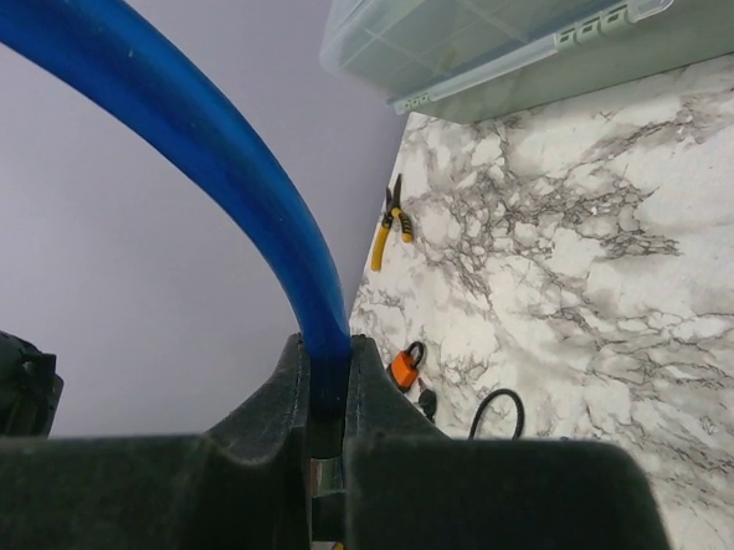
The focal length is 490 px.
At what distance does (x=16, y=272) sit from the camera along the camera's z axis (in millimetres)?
720

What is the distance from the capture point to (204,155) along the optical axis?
0.072 meters

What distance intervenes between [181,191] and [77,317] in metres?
0.260

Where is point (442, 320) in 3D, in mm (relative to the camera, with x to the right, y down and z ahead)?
(93, 57, 601)

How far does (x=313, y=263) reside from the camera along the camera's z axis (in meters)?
0.096

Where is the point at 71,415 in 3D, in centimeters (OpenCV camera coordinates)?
(-49.2, 23.3, 79.1)

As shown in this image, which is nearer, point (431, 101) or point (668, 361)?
point (668, 361)

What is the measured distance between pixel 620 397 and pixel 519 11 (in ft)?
0.946

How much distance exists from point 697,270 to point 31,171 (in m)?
0.820

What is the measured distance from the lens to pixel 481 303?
21.17 inches

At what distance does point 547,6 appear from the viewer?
1.073ft

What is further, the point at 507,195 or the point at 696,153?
the point at 507,195

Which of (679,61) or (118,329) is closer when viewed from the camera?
(679,61)

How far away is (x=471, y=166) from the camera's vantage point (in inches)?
24.33

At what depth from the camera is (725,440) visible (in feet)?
0.957

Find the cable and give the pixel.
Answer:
(183,117)

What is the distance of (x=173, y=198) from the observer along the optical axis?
30.66 inches

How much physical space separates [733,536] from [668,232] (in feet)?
0.649
